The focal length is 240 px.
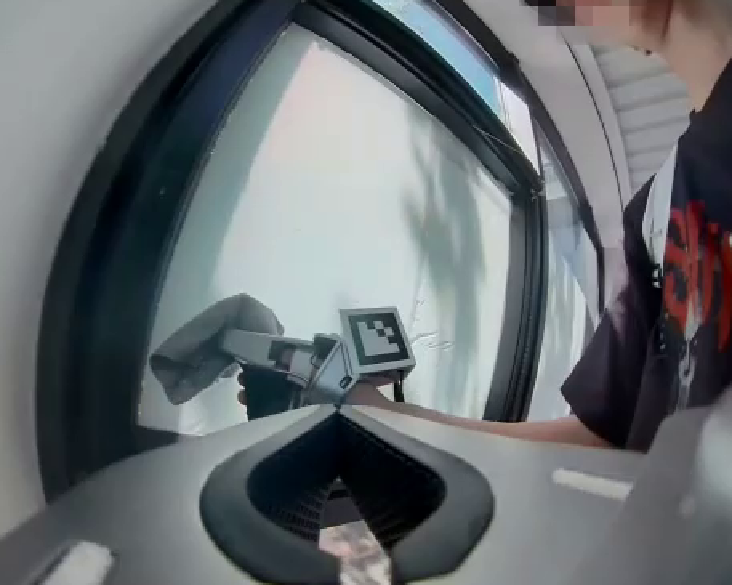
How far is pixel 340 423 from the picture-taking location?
9.6cm

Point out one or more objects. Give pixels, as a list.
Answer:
- cloth [210,345]

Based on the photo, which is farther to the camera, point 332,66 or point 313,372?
point 332,66

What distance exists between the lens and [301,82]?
13.11 inches

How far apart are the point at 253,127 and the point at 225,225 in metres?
0.16

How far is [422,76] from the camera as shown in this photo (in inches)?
17.40

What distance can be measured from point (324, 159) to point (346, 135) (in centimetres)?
7.7

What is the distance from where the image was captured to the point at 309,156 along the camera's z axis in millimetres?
346

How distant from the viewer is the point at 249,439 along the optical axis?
0.231 feet

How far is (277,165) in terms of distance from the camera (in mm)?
315

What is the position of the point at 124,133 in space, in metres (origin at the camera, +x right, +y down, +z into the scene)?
(-0.211, -0.146, 0.128)

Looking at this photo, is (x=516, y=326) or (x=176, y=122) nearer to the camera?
(x=176, y=122)

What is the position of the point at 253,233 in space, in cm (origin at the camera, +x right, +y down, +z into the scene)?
(-14.9, -8.1, 29.8)

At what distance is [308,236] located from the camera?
0.34m

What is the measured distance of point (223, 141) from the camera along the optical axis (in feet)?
0.87

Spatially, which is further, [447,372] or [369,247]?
[447,372]

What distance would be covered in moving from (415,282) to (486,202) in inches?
15.52

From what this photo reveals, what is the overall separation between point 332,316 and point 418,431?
293 mm
